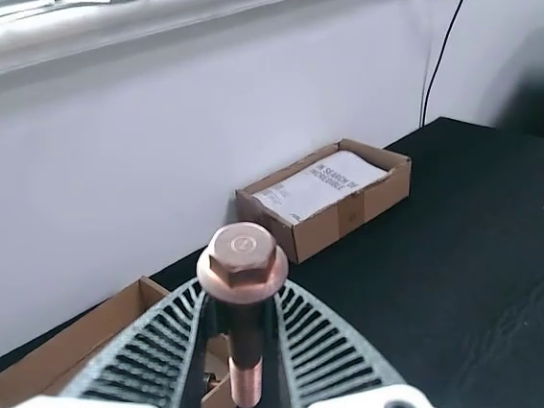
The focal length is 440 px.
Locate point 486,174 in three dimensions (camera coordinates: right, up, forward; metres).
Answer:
(0.277, 0.038, 0.561)

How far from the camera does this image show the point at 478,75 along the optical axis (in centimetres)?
71.9

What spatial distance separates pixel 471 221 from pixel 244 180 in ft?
0.855

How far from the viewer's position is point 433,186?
0.549 metres

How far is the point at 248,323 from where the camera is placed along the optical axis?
4.45 inches

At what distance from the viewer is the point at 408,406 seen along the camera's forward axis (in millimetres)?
75

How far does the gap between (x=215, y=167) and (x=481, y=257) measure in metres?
0.292

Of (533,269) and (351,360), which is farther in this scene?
(533,269)

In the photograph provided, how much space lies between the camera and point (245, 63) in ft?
1.487

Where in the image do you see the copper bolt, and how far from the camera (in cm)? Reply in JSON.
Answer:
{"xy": [242, 269], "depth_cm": 10.2}

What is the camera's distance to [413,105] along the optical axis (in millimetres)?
643

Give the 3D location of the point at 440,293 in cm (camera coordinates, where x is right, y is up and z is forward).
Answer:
(15.6, -8.2, 40.2)

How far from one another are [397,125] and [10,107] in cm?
49.0

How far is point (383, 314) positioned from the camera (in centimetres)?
38.8

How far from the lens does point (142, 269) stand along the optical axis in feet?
1.550

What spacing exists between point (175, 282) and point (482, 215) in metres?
0.347

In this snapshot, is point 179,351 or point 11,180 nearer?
point 179,351

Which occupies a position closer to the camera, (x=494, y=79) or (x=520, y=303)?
(x=520, y=303)
